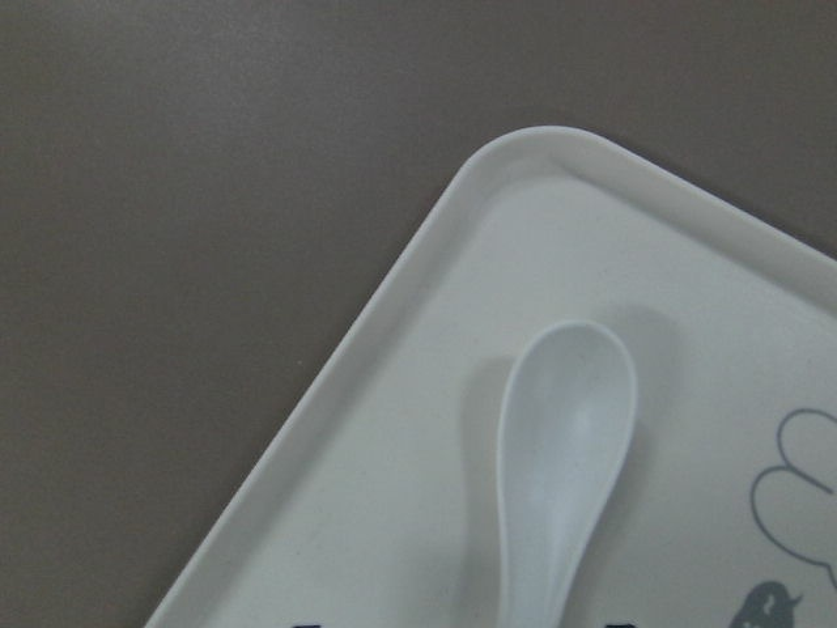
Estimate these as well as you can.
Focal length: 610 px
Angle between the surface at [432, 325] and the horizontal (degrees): 0 degrees
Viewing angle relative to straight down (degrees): 15 degrees
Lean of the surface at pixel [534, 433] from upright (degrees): 81 degrees
